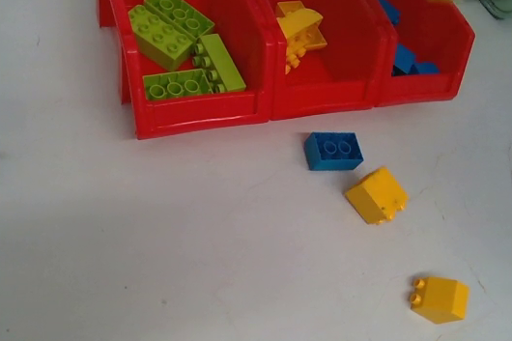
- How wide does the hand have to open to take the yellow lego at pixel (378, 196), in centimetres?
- About 4.3 cm across.
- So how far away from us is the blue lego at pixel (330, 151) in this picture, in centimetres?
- About 36.2 cm.
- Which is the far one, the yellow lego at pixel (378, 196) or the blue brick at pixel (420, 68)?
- The blue brick is further.
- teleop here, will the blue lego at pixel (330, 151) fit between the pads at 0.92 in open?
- no
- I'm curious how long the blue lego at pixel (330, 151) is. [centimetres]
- Around 5.3 cm long.
